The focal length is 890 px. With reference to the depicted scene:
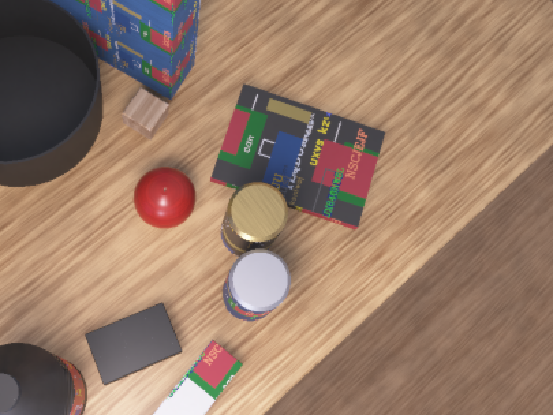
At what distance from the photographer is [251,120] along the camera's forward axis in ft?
3.591

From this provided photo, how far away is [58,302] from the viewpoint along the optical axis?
1.034 m

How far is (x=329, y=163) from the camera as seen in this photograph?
109.5 cm

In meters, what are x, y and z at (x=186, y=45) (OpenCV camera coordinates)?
(-0.102, -0.183, 0.999)

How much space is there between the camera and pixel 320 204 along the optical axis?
1.083m

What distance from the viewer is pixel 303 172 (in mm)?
1089

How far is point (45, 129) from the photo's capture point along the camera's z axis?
1.070 m

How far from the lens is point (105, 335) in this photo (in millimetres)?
997

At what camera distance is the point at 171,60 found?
97.4 centimetres

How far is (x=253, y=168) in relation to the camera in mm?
1082
